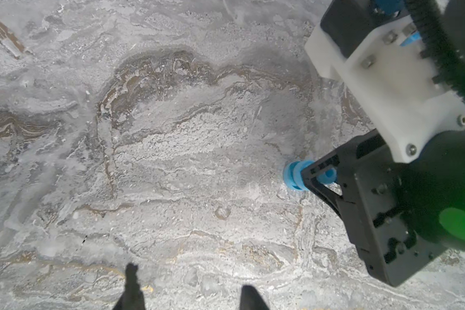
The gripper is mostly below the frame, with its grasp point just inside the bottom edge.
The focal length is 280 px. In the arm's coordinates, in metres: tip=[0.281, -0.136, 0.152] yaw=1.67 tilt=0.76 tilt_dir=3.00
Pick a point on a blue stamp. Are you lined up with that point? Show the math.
Blue stamp: pixel (292, 176)
Going straight down, the gripper lands at: (154, 258)
Gap right in the image ~ 0.127 m
Gap up in the image ~ 0.065 m
Image right, in the arm's axes = (cos(yaw), sin(yaw)) = (cos(1.67), sin(1.67)) = (-0.099, 0.995)
Image up, in the arm's axes = (-sin(yaw), cos(yaw)) = (-0.995, -0.099)
Move = gap right * image right + gap up * image up = 0.127 * (-0.099, 0.995) + 0.065 * (-0.995, -0.099) = (-0.077, 0.120) m
Target = tip + move = (0.281, -0.136) + (-0.077, 0.120) = (0.204, -0.016) m
Distance to move = sqrt((-0.077)**2 + 0.120**2) = 0.143 m
Lined up (within 0.02 m)? 0.143 >= 0.02, so no
